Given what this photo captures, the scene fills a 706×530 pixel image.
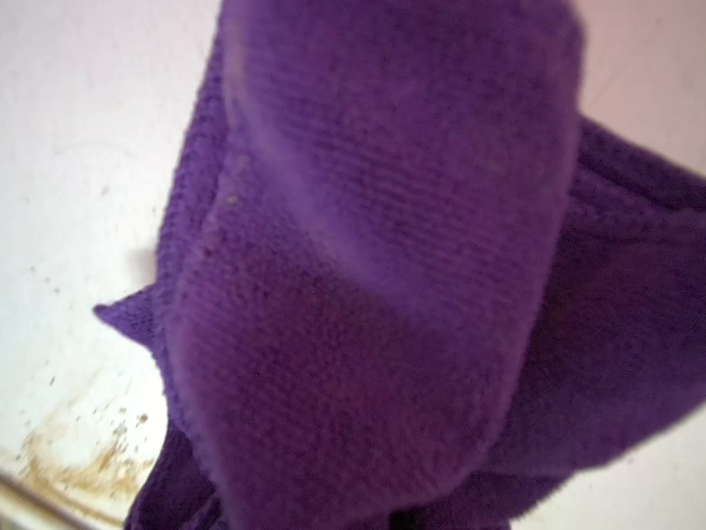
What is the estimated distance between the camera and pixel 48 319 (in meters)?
0.114

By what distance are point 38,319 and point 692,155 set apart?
0.811 ft

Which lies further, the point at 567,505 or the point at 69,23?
the point at 567,505

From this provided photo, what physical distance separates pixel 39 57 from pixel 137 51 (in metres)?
0.036

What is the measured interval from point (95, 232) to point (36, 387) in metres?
0.070

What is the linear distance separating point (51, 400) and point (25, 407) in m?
0.013

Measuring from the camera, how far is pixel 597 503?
12.7 cm

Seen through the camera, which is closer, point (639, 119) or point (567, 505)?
point (639, 119)

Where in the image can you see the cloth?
[366, 276]

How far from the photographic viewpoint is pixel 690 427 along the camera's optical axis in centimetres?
12.1

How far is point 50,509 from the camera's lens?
12.8cm

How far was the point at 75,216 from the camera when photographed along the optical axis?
10.8 cm

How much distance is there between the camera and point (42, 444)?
4.86 inches

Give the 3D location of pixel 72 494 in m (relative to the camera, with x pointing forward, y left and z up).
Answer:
(0.127, 0.125, -0.096)

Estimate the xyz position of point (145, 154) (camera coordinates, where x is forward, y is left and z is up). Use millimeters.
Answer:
(104, 75, 37)

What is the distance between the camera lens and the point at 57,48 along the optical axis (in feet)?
0.323

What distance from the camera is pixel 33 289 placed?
0.369ft
